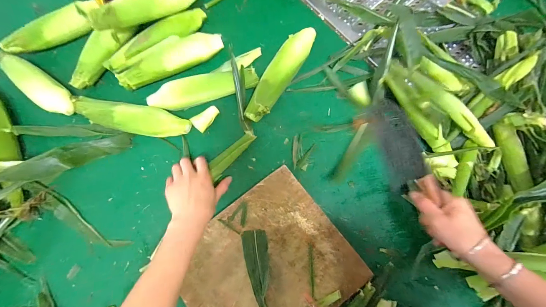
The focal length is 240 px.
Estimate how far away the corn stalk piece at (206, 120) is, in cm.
50.3
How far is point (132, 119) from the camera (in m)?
0.46
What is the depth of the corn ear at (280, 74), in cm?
50.0
